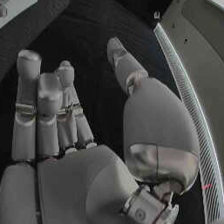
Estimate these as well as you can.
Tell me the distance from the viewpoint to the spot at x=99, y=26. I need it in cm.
118.2 cm
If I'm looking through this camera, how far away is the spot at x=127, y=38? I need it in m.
1.392 m
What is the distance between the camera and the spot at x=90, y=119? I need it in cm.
72.1 cm
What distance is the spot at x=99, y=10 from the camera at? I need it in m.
1.350 m
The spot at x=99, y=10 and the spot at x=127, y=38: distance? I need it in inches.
20.6 in
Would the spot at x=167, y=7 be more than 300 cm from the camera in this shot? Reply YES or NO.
NO
